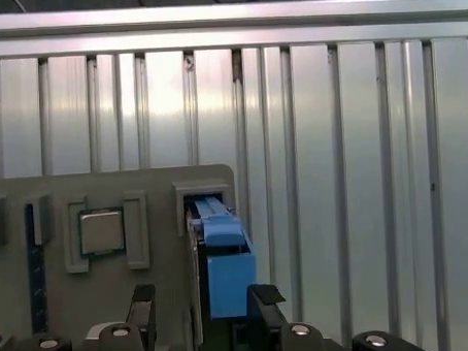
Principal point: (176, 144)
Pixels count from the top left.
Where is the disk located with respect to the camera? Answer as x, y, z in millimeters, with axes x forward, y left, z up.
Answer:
(175, -20, -48)
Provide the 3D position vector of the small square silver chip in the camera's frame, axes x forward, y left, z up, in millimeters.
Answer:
(314, 59, -66)
